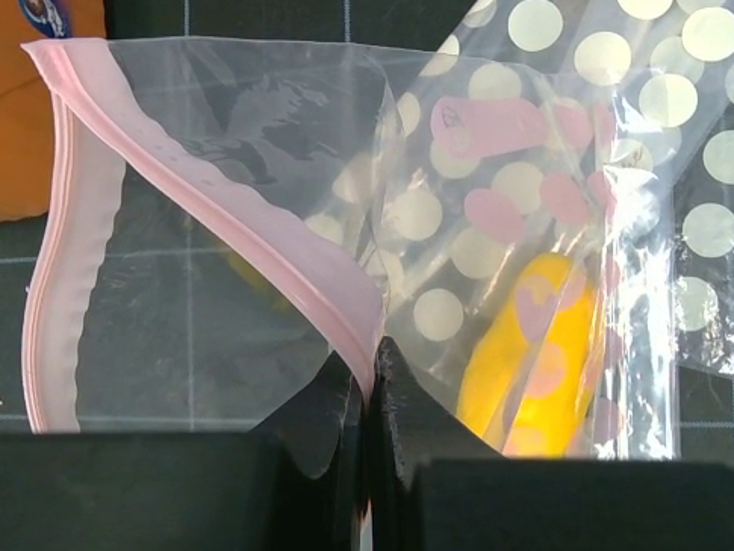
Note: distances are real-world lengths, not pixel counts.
The distance separating pixel (531, 547) and pixel (311, 429) is roughly 0.058 meters.
Seen from the camera, pixel (551, 70) lies at a depth of 0.324 meters.
Seen from the camera, pixel (429, 180) lies at a depth of 0.335 meters.
